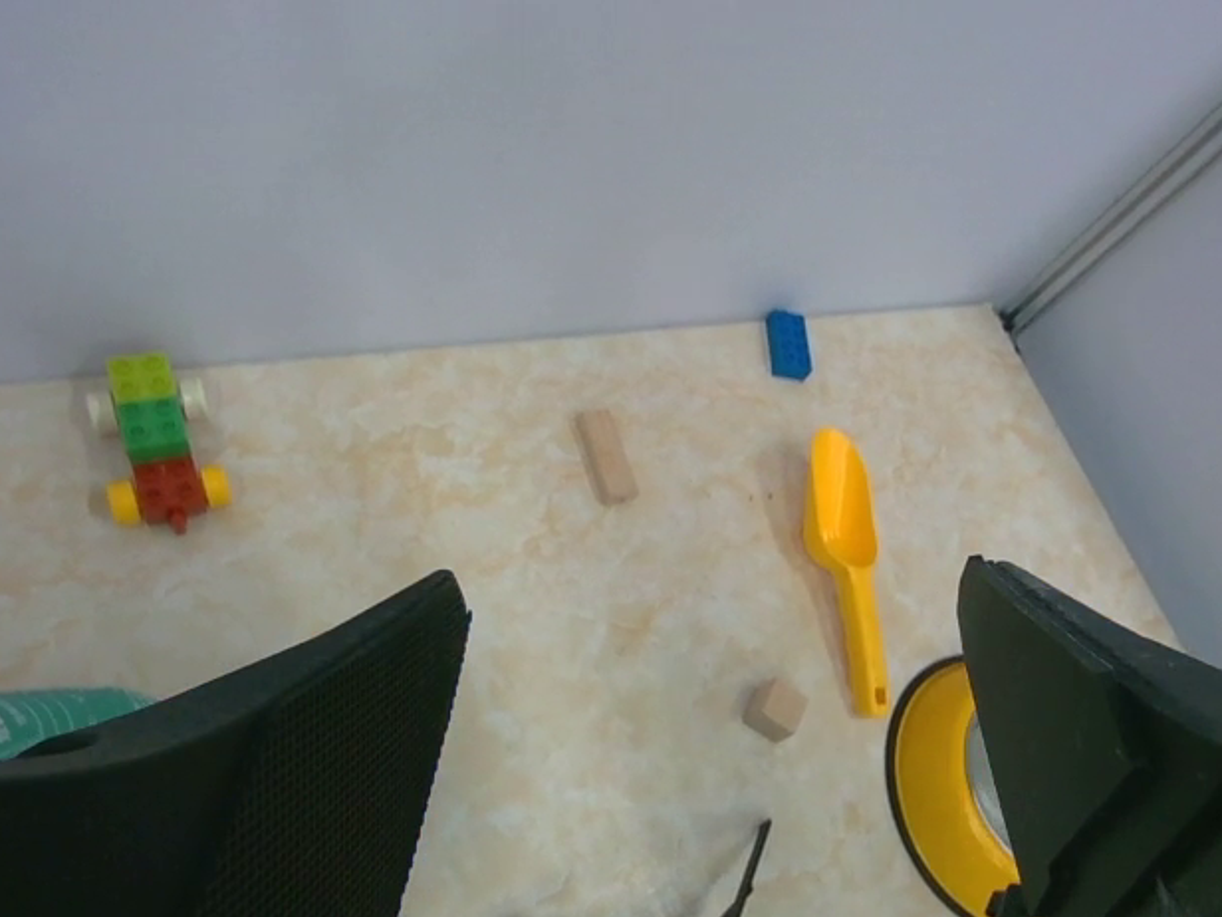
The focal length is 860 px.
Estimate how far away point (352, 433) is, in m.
0.60
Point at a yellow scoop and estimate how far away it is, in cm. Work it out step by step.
Position in the image: (840, 530)
Opposite edges: (831, 429), (854, 708)
Span in pixels = √((854 − 831)² + (708 − 429)²) = 280 px
Actual span ≈ 22.0 cm
Distance = focal length × actual span / span in pixels = 860 × 22.0 / 280 = 67.6 cm
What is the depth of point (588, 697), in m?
0.58
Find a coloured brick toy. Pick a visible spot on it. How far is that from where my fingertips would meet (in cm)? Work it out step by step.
Where the fingertips would meet: pixel (722, 584), depth ≈ 14.9 cm
Coloured brick toy: pixel (149, 403), depth ≈ 50.6 cm
Forward = object depth − fingertip depth = 50.6 − 14.9 = 35.7 cm
Right of the fingertips ≈ -34.1 cm
Down from the fingertips ≈ -6.0 cm
Total distance = √(forward² + right² + down²) = √(35.7² + (-34.1)² + (-6.0)²) = 49.7 cm
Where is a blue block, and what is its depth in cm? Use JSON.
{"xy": [786, 328], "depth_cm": 79.7}
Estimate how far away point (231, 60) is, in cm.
40.2
